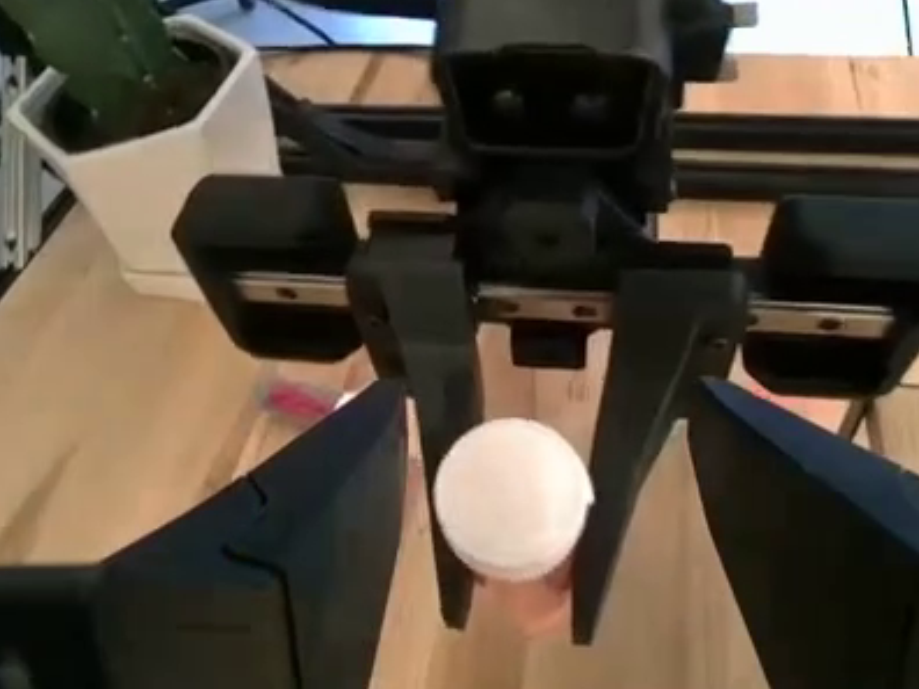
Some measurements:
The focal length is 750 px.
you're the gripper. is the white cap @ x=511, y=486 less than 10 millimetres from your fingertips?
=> no
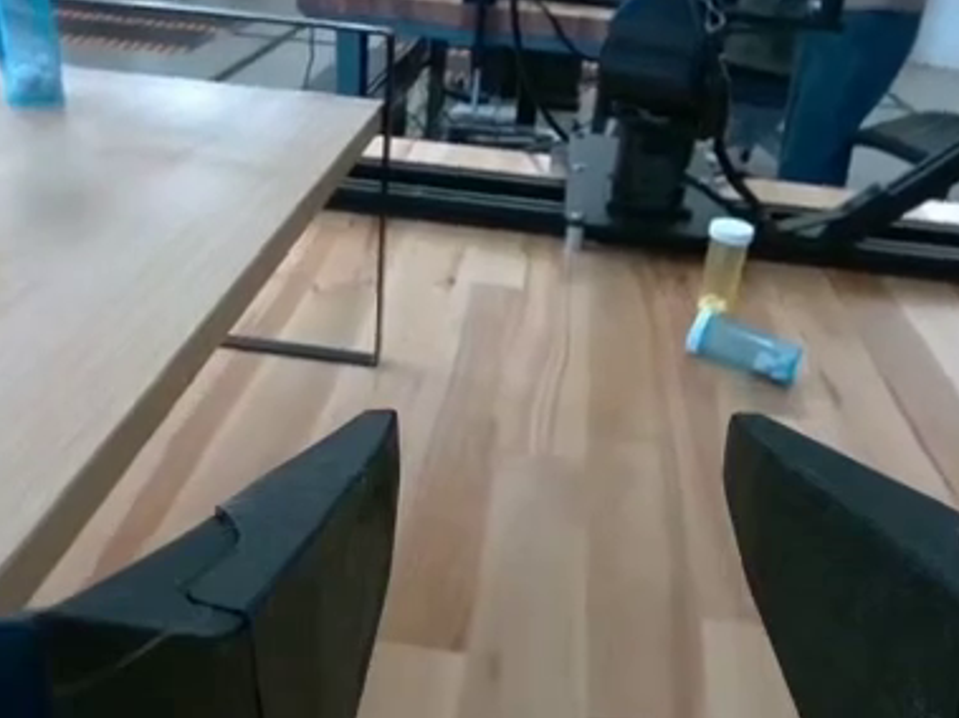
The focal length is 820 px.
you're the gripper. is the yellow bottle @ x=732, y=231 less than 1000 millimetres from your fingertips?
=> yes
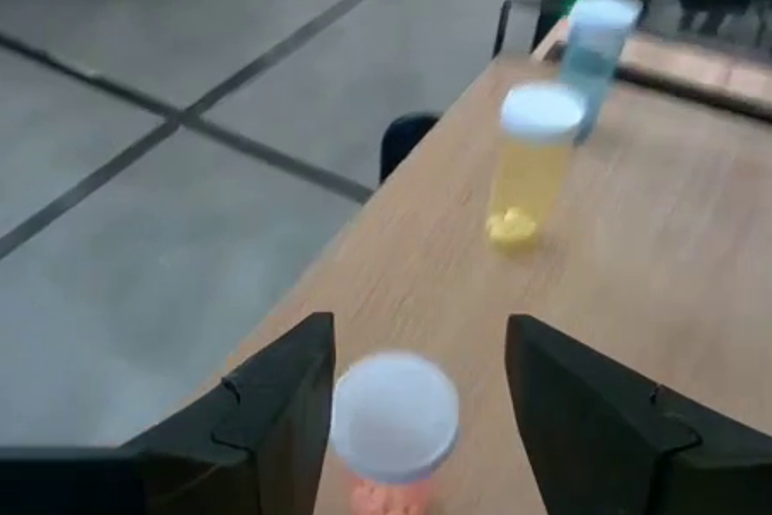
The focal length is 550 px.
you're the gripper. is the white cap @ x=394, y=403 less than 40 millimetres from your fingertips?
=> yes
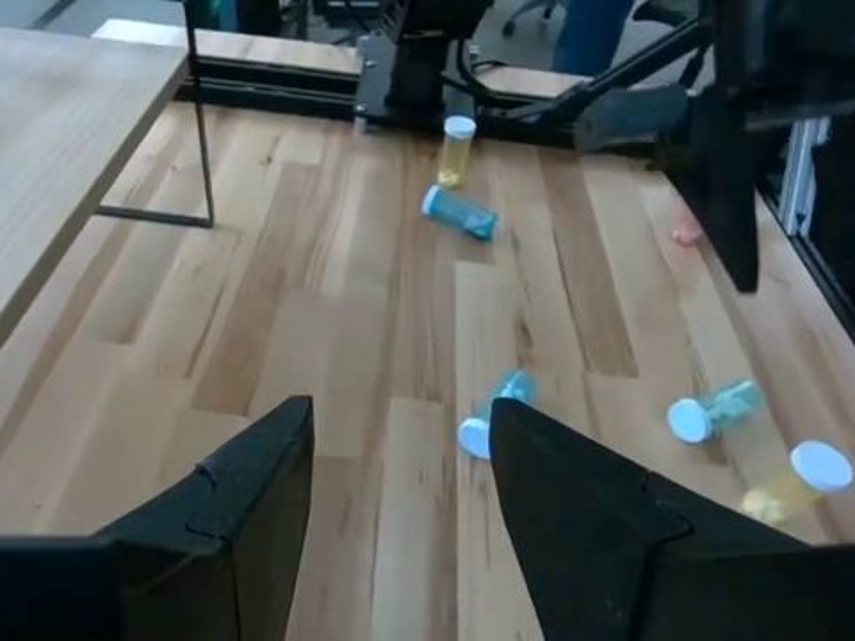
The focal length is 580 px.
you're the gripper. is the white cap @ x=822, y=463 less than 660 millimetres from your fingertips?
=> yes
